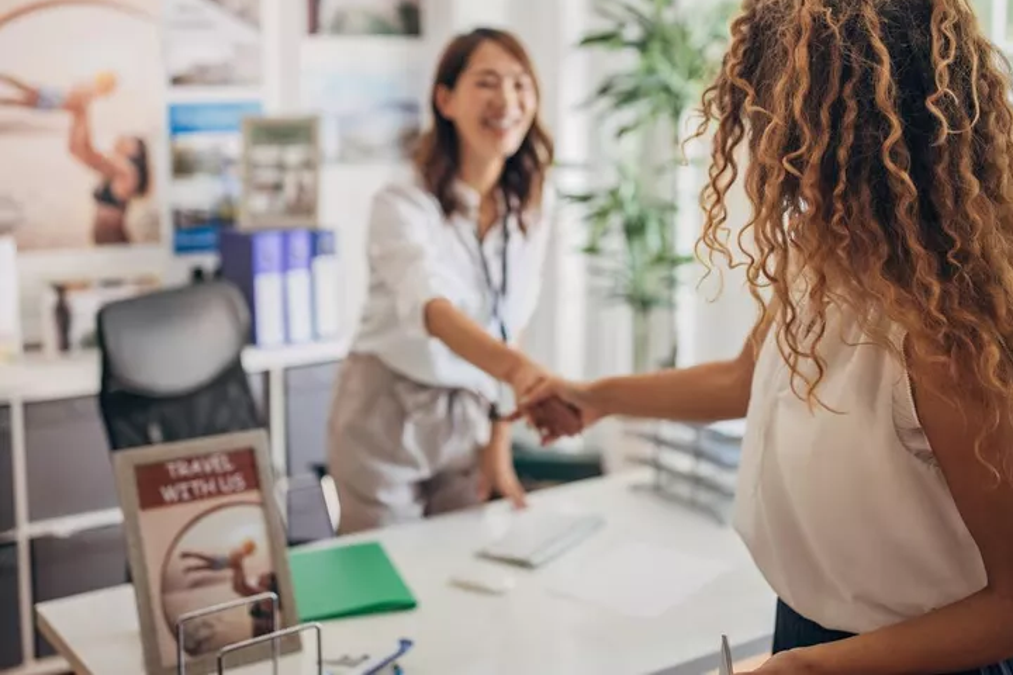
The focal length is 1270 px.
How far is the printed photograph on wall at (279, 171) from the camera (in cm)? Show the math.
Opposite edges: (279, 117), (279, 226)
True span ~ 32.4 cm
Span in pixels = 226 - 117 = 109 px
Depth = focal length * true span / span in pixels = 1270 * 32.4 / 109 = 377.5 cm
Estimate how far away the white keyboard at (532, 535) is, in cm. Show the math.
Opposite edges: (476, 554), (603, 521)
True span ~ 22.2 cm
Span in pixels = sqrt((603 - 476)**2 + (554 - 521)**2) = 131 px
Depth = focal length * true span / span in pixels = 1270 * 22.2 / 131 = 215.2 cm
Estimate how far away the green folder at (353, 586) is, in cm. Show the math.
Opposite edges: (296, 607), (412, 593)
True span ~ 17.8 cm
Span in pixels = sqrt((412 - 296)**2 + (607 - 593)**2) = 117 px
Depth = focal length * true span / span in pixels = 1270 * 17.8 / 117 = 193.2 cm
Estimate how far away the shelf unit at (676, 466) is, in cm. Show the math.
Opposite edges: (628, 458), (739, 458)
True span ~ 21.0 cm
Span in pixels = 739 - 628 = 111 px
Depth = focal length * true span / span in pixels = 1270 * 21.0 / 111 = 240.3 cm
